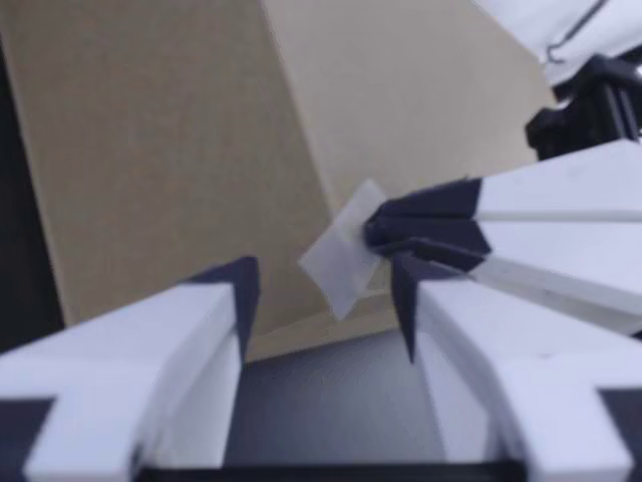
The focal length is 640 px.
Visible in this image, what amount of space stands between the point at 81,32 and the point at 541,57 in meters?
0.494

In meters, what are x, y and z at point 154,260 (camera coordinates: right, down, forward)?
(-0.065, 0.008, 0.222)

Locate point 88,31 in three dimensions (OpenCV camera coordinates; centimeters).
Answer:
(-9.8, -8.0, 24.8)

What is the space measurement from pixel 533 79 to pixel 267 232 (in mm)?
341

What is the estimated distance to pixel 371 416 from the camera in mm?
365

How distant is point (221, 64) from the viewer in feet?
0.671

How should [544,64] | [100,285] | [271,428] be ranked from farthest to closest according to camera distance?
[544,64], [271,428], [100,285]

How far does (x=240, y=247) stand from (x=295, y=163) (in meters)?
0.033

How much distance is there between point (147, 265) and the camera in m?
0.225

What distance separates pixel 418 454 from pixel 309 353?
105 millimetres

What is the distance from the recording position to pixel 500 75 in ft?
1.270

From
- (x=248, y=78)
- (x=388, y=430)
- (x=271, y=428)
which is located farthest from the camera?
(x=388, y=430)

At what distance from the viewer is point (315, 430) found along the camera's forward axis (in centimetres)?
32.2

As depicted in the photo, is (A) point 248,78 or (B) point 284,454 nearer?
(A) point 248,78

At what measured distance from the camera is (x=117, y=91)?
9.32 inches

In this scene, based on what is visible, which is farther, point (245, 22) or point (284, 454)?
point (284, 454)

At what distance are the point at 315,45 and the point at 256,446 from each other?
0.177 m

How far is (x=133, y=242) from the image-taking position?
229mm

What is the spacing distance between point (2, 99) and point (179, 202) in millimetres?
111

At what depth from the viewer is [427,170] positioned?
23.9cm

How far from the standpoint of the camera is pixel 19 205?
0.253 m

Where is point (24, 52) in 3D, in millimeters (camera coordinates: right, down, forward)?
(-135, -79, 272)
